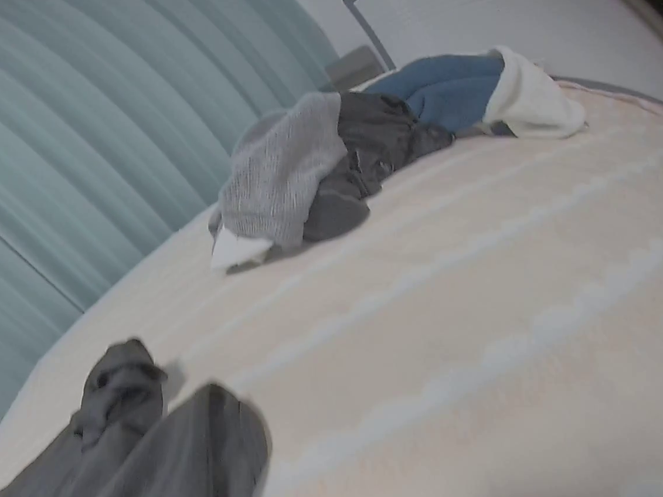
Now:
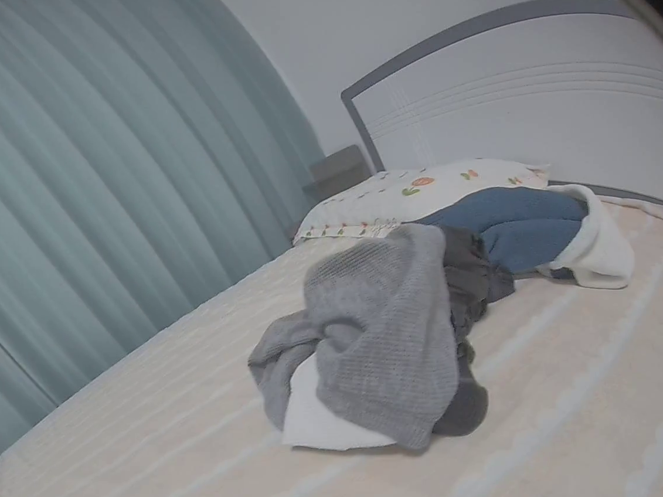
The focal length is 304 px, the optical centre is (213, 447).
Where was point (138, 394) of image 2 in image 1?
[143, 279]
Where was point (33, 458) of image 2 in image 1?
[61, 350]
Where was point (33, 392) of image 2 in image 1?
[62, 304]
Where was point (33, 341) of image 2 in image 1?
[59, 255]
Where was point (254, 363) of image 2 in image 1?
[211, 225]
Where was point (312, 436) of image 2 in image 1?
[225, 257]
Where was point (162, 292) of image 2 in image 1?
[178, 197]
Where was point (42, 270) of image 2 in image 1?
[62, 188]
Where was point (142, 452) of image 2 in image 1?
[133, 311]
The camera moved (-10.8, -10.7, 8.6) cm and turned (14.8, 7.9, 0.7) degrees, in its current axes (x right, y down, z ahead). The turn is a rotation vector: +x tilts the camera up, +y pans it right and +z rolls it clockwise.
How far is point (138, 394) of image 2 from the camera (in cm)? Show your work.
Same point in image 1: (143, 279)
Lens distortion: too large to triangulate
Estimated depth ≈ 62.5 cm
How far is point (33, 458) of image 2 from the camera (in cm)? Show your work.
Same point in image 1: (61, 350)
Lens distortion: too large to triangulate
Estimated depth ≈ 77.1 cm
